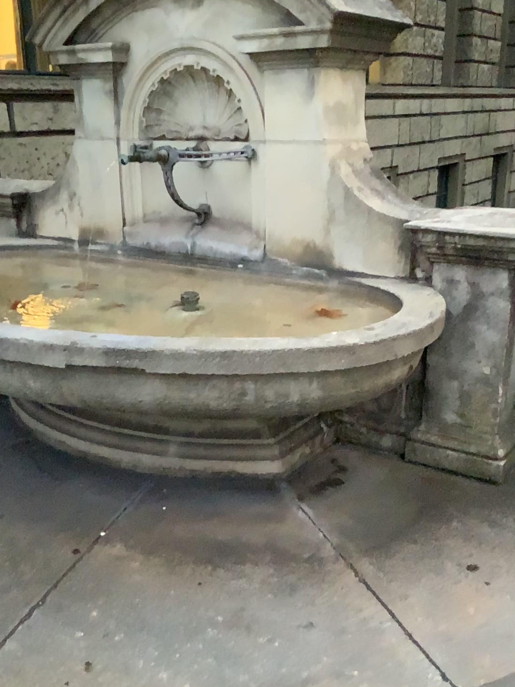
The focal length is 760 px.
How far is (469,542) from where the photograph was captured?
274cm

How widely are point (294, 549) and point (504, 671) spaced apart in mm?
838

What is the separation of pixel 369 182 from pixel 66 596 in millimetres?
2109

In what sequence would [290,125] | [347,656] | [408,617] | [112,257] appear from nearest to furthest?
[347,656] → [408,617] → [290,125] → [112,257]

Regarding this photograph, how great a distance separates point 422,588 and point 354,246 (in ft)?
4.99

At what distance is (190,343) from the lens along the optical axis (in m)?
2.49

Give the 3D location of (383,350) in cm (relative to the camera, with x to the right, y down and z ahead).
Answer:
(43, 2, 260)

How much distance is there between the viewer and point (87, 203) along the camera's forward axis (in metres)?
4.20

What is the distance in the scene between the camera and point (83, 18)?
12.3 ft

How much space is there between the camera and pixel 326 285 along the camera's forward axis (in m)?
3.48

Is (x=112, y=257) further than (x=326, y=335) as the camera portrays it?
Yes

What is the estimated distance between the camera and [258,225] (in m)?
3.64

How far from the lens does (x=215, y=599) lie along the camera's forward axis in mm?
2419

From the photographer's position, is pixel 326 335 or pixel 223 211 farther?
pixel 223 211

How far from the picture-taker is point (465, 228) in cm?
296

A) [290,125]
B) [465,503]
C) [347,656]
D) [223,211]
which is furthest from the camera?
[223,211]

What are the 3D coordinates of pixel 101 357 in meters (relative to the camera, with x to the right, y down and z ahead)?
(-0.52, 0.05, 2.51)

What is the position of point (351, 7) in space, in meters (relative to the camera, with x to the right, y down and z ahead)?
(0.39, -1.38, 3.17)

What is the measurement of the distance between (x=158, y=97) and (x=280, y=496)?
213cm

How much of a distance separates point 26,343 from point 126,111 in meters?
1.77

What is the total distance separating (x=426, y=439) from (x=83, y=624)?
1689 mm

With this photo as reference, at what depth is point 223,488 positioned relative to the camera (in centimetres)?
312

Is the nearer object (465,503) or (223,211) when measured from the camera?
(465,503)
